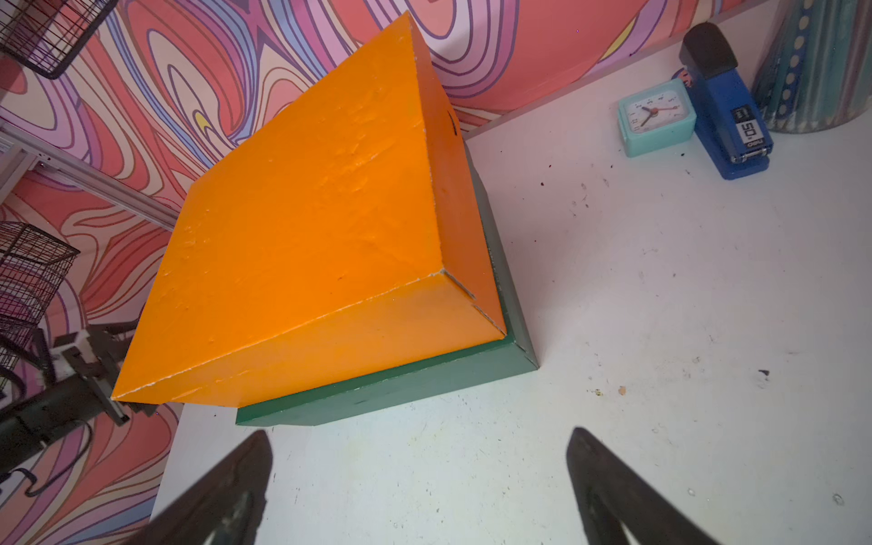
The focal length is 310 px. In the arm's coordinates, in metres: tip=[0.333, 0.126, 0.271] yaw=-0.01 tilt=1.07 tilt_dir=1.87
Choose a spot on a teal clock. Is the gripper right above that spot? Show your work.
Teal clock: at (655, 114)
Where the gripper would land: (553, 458)
Gap right in the image ≈ 0.179 m
Gap up in the image ≈ 0.318 m
Image right, in the arm's axes = (cos(yaw), sin(yaw)) = (cos(-0.01), sin(-0.01)) = (1.000, -0.010)
Image up, in the arm's axes = (-sin(yaw), cos(yaw)) = (0.010, 1.000)
Move = gap right * image right + gap up * image up = 0.179 * (1.000, -0.010) + 0.318 * (0.010, 1.000) = (0.182, 0.316) m
New position = tip + move = (0.333, 0.126) + (0.182, 0.316) = (0.515, 0.442) m
Length of the move = sqrt(0.182^2 + 0.316^2) = 0.365 m
Lined up (within 0.02 m)? 0.365 >= 0.02, so no
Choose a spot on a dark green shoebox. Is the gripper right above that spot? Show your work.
Dark green shoebox: at (504, 358)
Where the gripper would land: (553, 458)
Gap right in the image ≈ -0.015 m
Gap up in the image ≈ 0.070 m
Image right, in the arm's axes = (cos(yaw), sin(yaw)) = (cos(-0.01), sin(-0.01)) = (1.000, -0.010)
Image up, in the arm's axes = (-sin(yaw), cos(yaw)) = (0.010, 1.000)
Move = gap right * image right + gap up * image up = -0.015 * (1.000, -0.010) + 0.070 * (0.010, 1.000) = (-0.014, 0.070) m
New position = tip + move = (0.333, 0.126) + (-0.014, 0.070) = (0.319, 0.196) m
Length of the move = sqrt((-0.014)^2 + 0.070^2) = 0.071 m
Lined up (within 0.02 m)? 0.071 >= 0.02, so no
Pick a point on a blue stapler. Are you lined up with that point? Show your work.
Blue stapler: at (731, 127)
Where the gripper would land: (553, 458)
Gap right in the image ≈ 0.218 m
Gap up in the image ≈ 0.257 m
Image right, in the arm's axes = (cos(yaw), sin(yaw)) = (cos(-0.01), sin(-0.01)) = (1.000, -0.010)
Image up, in the arm's axes = (-sin(yaw), cos(yaw)) = (0.010, 1.000)
Move = gap right * image right + gap up * image up = 0.218 * (1.000, -0.010) + 0.257 * (0.010, 1.000) = (0.221, 0.255) m
New position = tip + move = (0.333, 0.126) + (0.221, 0.255) = (0.554, 0.381) m
Length of the move = sqrt(0.221^2 + 0.255^2) = 0.337 m
Lined up (within 0.02 m)? 0.337 >= 0.02, so no
